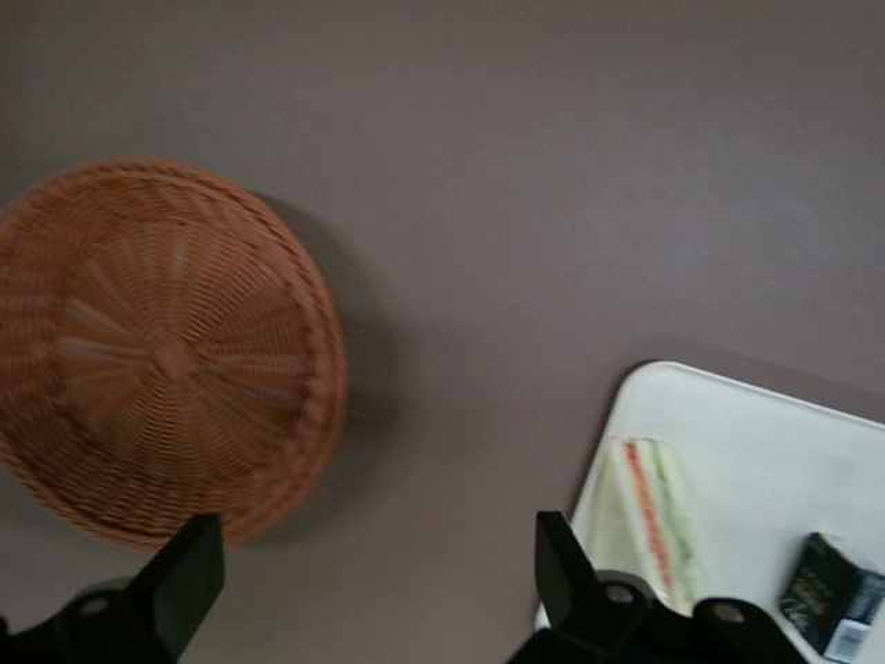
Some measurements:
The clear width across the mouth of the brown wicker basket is 0.271 m.
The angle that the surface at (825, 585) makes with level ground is 82°.
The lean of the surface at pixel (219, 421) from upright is 87°.
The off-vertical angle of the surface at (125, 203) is 32°.
